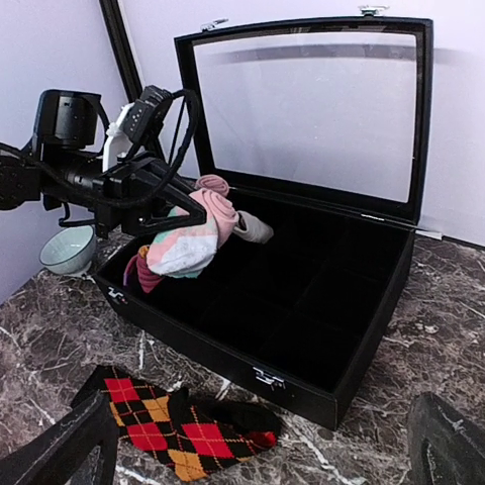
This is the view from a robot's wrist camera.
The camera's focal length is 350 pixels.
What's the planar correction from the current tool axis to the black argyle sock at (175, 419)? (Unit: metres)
0.085 to the left; 0.198 down
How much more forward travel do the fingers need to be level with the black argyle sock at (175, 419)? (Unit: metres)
0.135
